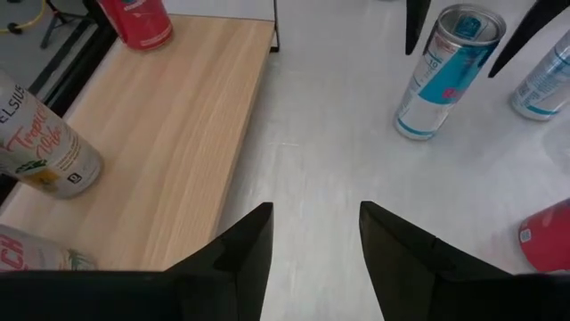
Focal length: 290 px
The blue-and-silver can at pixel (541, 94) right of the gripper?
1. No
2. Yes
2
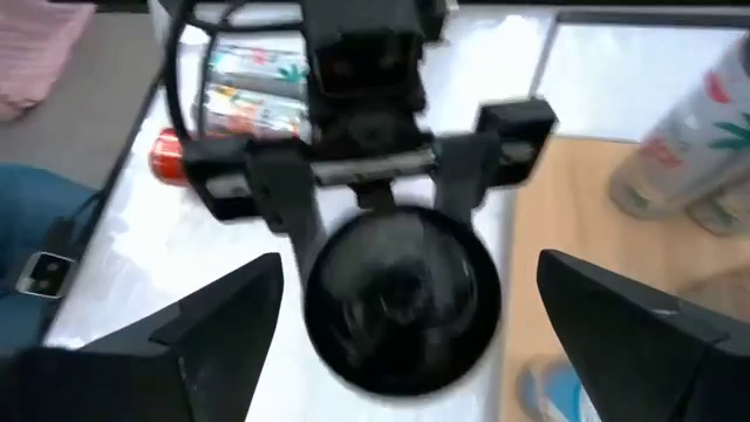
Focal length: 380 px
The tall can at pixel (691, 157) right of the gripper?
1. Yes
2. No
1
